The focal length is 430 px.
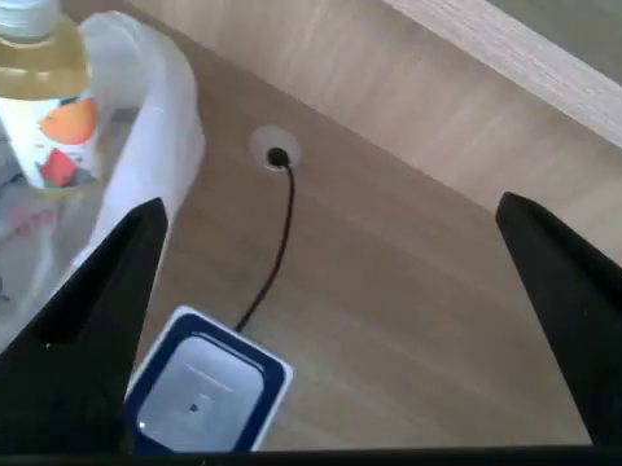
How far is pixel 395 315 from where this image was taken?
1.428 feet

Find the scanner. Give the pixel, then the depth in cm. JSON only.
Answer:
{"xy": [207, 396], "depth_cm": 29.7}

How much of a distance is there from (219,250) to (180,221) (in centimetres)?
4.5

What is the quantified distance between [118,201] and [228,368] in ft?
0.492

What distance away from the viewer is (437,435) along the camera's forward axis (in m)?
0.400

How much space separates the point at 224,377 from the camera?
0.306m

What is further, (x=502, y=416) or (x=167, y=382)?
(x=502, y=416)

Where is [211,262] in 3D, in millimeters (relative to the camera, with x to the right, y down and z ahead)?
(-92, 27, 383)

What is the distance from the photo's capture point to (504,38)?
0.685 feet

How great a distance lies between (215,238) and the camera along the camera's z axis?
0.394 m

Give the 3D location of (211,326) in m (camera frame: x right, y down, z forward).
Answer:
(-0.076, 0.071, 0.315)

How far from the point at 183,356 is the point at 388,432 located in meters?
0.205

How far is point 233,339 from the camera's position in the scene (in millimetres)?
318

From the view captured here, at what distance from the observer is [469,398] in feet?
1.406

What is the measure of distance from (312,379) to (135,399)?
0.510 feet

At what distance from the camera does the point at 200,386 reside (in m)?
0.298

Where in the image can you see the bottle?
[31,100]
